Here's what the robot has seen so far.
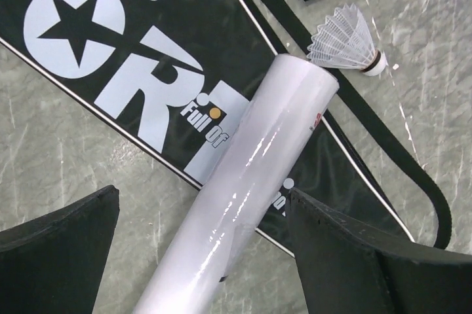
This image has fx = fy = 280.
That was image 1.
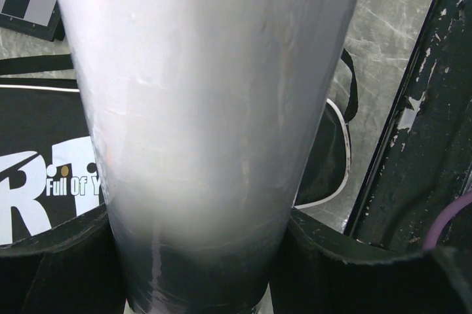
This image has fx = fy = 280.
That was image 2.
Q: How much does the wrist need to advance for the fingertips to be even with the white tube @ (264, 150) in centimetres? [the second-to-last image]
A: 8.2 centimetres
